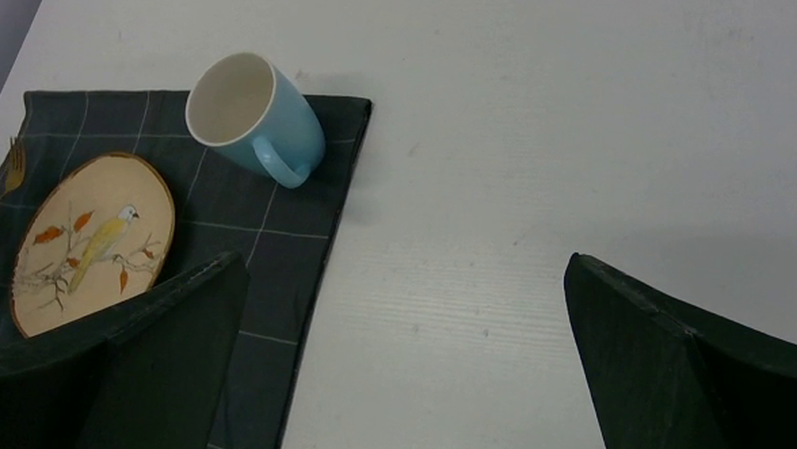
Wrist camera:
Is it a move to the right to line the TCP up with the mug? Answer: No.
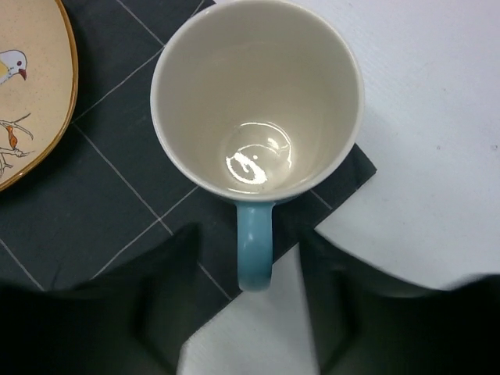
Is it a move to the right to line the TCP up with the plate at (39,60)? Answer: No.
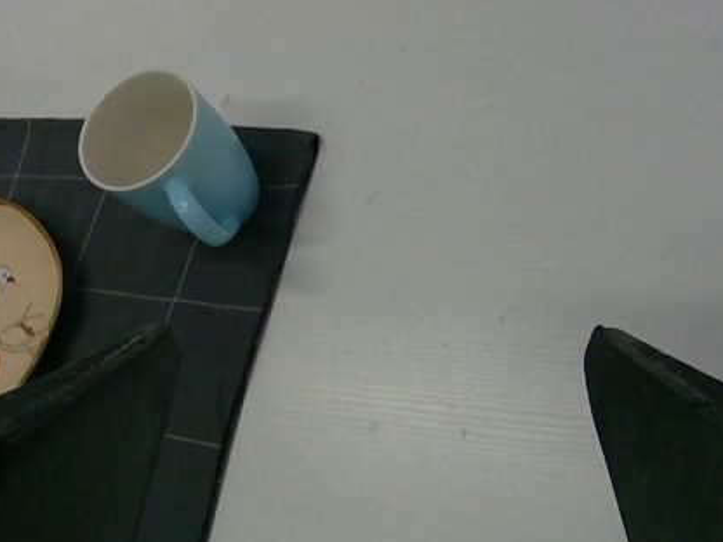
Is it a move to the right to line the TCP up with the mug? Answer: No.
